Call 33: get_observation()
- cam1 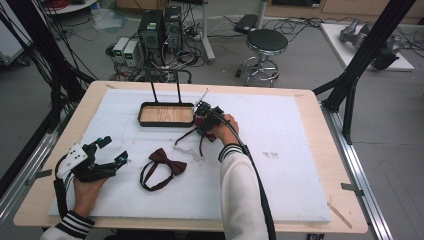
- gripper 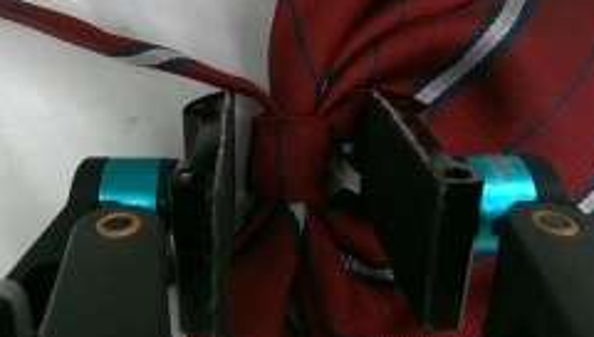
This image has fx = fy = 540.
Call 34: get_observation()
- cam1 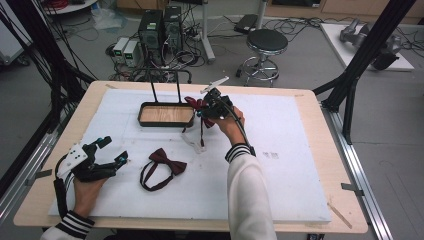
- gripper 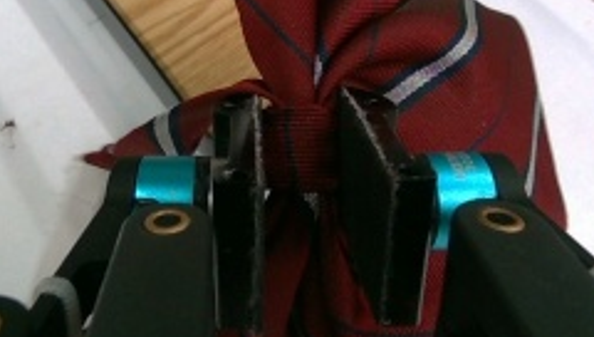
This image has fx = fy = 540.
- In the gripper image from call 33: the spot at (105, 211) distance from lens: 7 centimeters
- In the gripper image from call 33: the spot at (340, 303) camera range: 9 centimeters
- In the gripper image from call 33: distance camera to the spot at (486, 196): 7 centimeters
